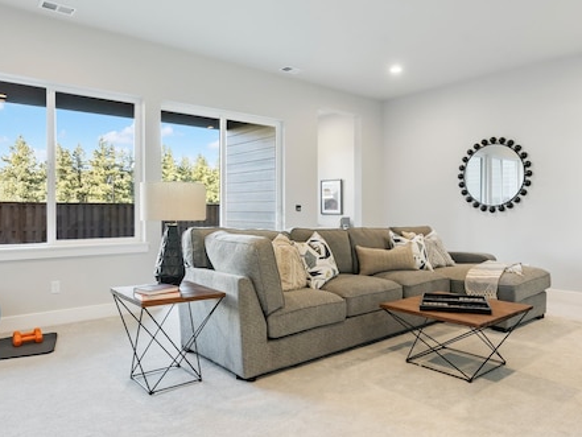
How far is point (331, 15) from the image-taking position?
406cm

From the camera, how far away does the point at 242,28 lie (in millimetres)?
4360

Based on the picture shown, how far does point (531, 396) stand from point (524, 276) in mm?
1750

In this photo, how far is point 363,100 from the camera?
274 inches

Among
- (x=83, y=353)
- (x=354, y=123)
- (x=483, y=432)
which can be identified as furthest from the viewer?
(x=354, y=123)

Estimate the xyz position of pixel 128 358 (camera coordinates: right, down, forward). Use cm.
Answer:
(-115, 100, 330)

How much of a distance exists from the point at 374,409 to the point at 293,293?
1050mm

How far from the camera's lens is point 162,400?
255 cm

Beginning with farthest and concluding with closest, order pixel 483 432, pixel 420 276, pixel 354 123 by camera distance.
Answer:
pixel 354 123
pixel 420 276
pixel 483 432

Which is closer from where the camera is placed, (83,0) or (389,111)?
(83,0)

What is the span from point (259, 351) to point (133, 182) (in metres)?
2.72

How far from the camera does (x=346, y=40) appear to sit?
15.3 ft

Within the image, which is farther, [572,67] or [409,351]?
[572,67]

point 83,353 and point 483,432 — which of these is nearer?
point 483,432

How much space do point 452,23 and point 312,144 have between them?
97.9 inches

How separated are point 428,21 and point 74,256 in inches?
158

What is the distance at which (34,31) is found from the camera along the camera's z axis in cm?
411

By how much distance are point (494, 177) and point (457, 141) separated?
29.5 inches

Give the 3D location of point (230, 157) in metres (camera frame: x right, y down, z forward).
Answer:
(-0.74, -0.75, 5.55)

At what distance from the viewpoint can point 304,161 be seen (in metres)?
6.09

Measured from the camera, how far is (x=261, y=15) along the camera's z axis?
4070mm

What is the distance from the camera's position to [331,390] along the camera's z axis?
8.61ft

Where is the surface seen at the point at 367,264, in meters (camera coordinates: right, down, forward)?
(0.71, 0.42, 4.14)
